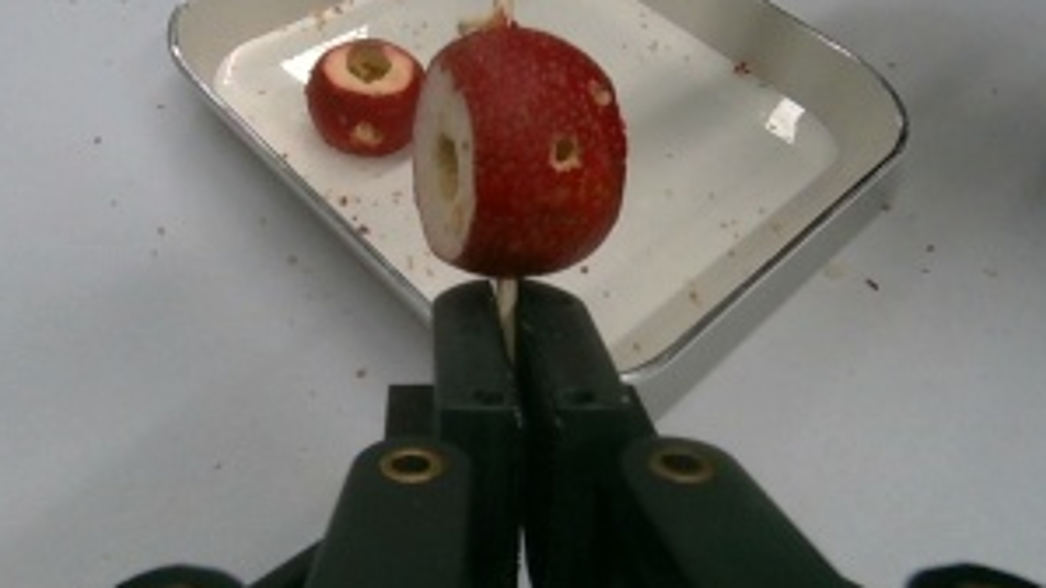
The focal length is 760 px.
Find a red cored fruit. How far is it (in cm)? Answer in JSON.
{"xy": [365, 82], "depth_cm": 17.9}
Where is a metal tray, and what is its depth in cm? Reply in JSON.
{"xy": [764, 120], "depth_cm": 21.2}
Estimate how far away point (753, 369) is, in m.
0.166
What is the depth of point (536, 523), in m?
0.078
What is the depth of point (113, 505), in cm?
13.5
